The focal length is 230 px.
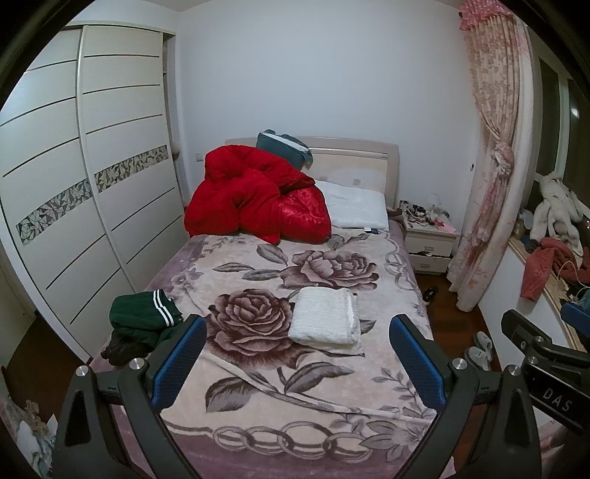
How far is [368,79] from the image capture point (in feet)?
4.278

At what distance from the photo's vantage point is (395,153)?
5.081 ft

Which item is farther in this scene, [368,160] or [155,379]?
[368,160]

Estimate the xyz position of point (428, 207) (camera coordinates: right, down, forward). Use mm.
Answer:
(1149, -365, 1718)

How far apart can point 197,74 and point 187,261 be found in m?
1.677

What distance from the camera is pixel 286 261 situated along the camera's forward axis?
1.230 m

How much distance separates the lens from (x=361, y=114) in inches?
57.99

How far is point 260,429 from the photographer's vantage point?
505mm

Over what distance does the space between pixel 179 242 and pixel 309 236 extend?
1407 millimetres

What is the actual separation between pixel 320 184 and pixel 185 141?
1374 millimetres

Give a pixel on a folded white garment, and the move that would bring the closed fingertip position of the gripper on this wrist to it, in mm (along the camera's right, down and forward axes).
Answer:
(324,317), offset (102, 214, 671)

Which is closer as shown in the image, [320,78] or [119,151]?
[119,151]

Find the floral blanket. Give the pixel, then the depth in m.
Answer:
(258, 265), 1.195 m

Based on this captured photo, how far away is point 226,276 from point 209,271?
12.0 centimetres

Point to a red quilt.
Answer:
(254,197)

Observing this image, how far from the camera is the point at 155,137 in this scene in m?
1.468

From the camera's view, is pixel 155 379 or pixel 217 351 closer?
pixel 155 379

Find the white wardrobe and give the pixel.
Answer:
(92, 177)

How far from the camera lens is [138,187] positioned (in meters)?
1.413

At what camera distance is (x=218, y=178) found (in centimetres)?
145.1

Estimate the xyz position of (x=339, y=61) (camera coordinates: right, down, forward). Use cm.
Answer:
(32.9, -144.1, 126.9)
